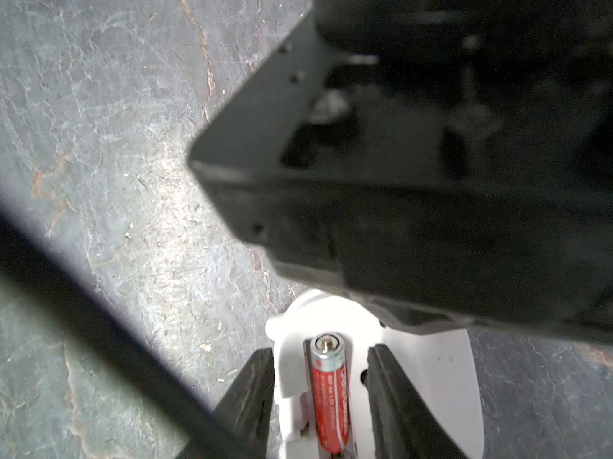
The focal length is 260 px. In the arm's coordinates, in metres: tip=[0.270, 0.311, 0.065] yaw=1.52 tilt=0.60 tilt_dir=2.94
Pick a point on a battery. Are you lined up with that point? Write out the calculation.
Battery: pixel (327, 345)
Going straight down, the gripper lands at: (318, 353)
Offset right in the image ≈ 0.004 m
Offset up in the image ≈ 0.002 m
Image right, in the arm's axes = (cos(yaw), sin(yaw)) = (cos(1.52), sin(1.52)) = (0.051, 0.999)
Image up, in the arm's axes = (-sin(yaw), cos(yaw)) = (-0.999, 0.051)
Move = offset right × image right + offset up × image up = 0.004 × (0.051, 0.999) + 0.002 × (-0.999, 0.051) = (-0.002, 0.004) m
Goal = tip + move = (0.270, 0.311) + (-0.002, 0.004) = (0.268, 0.315) m
Length of the move = √((-0.002)² + 0.004²) = 0.004 m
Lined up (within 0.02 m)? 0.004 < 0.02, so yes
